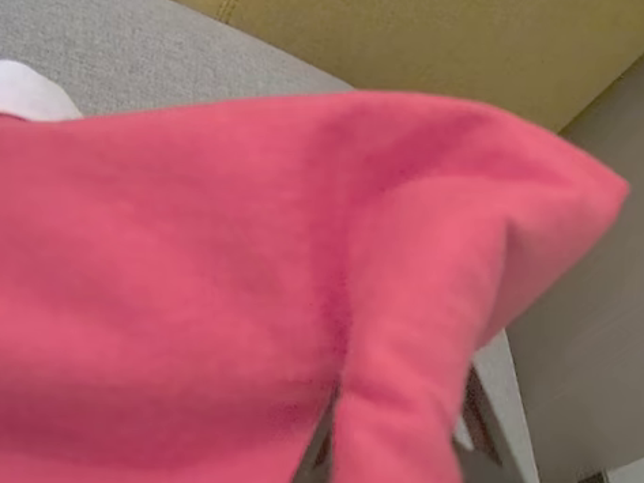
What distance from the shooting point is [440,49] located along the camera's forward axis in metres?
0.45

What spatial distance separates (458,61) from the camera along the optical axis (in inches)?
17.91

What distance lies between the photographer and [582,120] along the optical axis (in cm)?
50.8

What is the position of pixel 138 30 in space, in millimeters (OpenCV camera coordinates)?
(-86, -99, 341)

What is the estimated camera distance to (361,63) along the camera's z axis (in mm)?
450

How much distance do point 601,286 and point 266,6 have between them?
29.9 cm

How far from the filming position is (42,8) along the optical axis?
311 millimetres

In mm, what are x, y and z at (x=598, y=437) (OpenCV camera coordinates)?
(260, 184, 595)

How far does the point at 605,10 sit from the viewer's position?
42.8cm

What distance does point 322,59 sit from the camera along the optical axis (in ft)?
1.47

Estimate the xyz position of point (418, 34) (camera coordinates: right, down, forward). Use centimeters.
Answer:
(6.2, -13.0, 43.6)

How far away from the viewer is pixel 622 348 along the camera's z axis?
0.46 m

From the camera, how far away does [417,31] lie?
1.425ft
